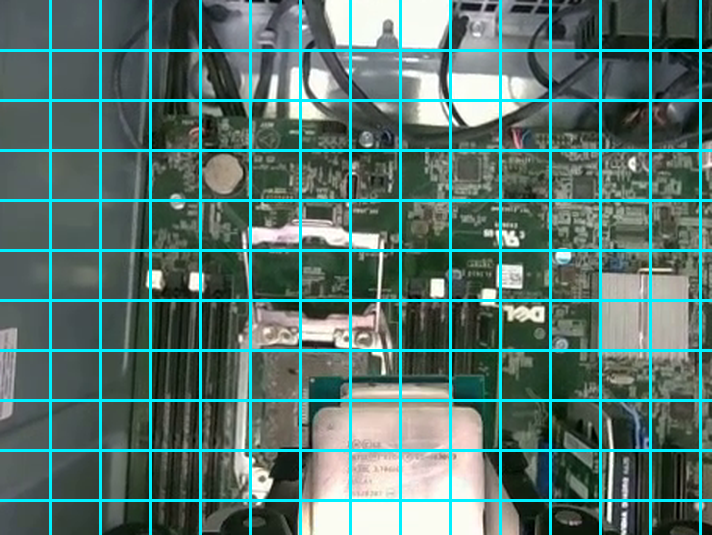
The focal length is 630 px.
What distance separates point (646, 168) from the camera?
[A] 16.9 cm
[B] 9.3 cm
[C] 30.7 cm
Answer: C
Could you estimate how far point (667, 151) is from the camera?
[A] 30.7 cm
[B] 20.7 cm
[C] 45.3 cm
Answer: A
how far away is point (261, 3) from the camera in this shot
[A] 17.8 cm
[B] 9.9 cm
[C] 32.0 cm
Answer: C
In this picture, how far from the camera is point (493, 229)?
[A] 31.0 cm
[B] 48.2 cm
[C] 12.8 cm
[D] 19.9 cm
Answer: A
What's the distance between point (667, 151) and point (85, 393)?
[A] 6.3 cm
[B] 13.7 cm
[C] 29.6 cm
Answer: C
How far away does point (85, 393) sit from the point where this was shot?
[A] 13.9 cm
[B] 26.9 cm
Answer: B
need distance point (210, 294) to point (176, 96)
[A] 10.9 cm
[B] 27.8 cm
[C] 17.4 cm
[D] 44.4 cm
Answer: A
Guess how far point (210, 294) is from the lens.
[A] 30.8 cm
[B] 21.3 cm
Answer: A
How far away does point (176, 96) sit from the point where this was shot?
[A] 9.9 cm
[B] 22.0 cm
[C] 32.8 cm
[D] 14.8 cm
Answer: C
